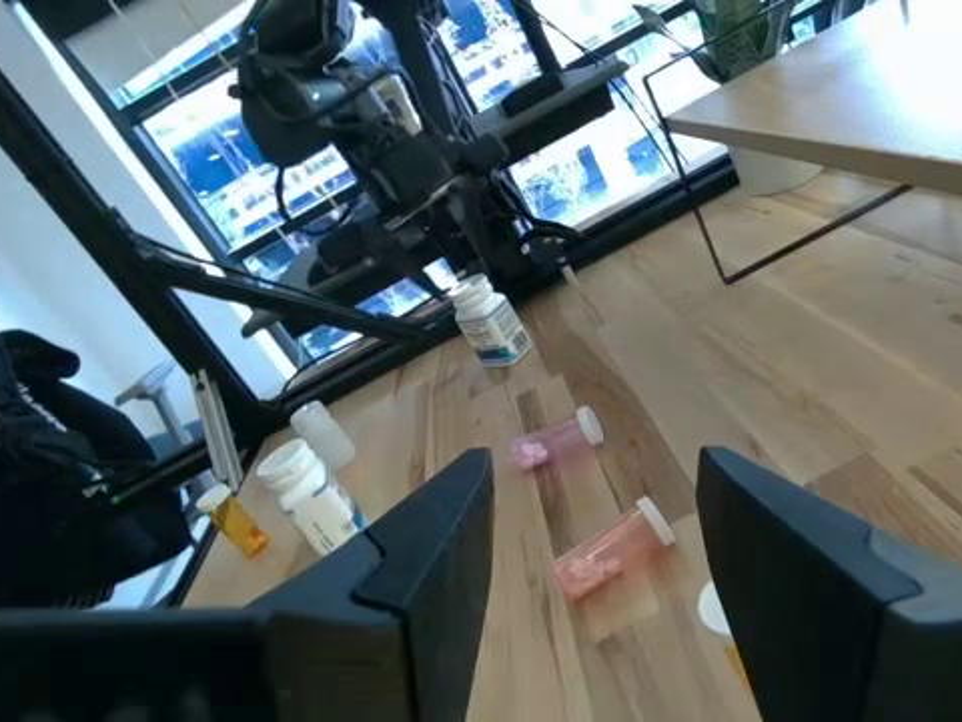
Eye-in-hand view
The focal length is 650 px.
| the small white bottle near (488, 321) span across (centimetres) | 5.0 |
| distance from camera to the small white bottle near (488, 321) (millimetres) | 591 |
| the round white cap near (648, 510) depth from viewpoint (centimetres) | 33.6 |
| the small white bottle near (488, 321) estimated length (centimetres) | 8.7 |
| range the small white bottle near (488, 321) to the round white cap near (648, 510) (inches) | 11.7 |
